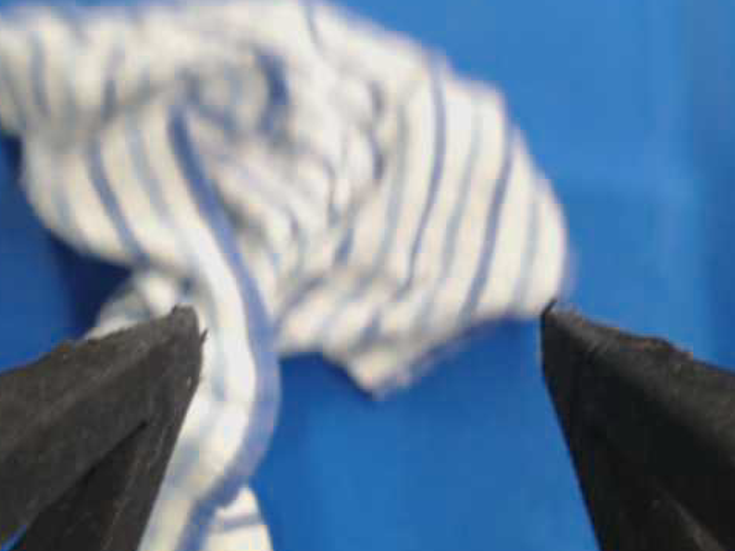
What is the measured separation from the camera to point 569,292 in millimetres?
347

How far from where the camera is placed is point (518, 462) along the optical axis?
12.59 inches

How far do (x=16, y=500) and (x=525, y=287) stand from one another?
9.70 inches

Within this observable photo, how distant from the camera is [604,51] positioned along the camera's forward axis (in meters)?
0.399

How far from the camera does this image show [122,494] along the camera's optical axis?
0.135 metres

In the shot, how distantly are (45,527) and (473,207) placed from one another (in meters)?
0.225

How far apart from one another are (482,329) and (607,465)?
0.202 m

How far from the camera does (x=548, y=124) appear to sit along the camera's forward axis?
382mm

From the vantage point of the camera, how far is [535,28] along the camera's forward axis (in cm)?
40.4

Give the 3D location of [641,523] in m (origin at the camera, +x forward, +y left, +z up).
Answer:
(0.130, -0.036, -0.033)

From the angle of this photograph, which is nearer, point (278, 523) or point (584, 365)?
point (584, 365)

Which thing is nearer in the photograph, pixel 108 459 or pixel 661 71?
pixel 108 459

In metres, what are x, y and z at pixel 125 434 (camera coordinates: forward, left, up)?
(0.136, 0.034, -0.022)

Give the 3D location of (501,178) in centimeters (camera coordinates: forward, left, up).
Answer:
(33.8, -4.6, 3.3)

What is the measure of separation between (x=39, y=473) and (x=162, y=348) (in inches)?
1.64

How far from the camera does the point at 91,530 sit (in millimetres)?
131

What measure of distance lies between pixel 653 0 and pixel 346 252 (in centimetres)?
18.6

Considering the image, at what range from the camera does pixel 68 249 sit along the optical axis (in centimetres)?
35.4

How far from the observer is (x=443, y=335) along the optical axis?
0.332 meters

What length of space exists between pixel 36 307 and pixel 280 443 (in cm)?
10.0
